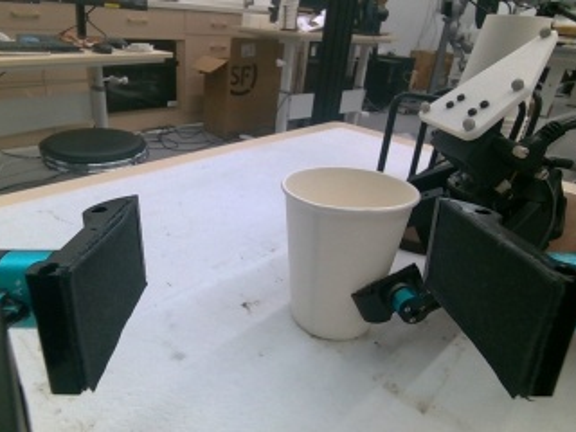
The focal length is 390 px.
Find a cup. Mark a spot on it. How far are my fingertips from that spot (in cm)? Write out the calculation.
Where the fingertips would meet: pixel (283, 241), depth ≈ 11.4 cm
Cup: pixel (344, 256), depth ≈ 21.3 cm
Forward = object depth - fingertip depth = 21.3 - 11.4 = 9.9 cm
Right of the fingertips ≈ 4.2 cm
Down from the fingertips ≈ 1.5 cm
Total distance = sqrt(forward^2 + right^2 + down^2) = sqrt(9.9^2 + 4.2^2 + 1.5^2) = 10.9 cm
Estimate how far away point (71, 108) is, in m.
1.859
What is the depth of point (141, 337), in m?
0.234
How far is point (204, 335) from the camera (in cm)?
23.9
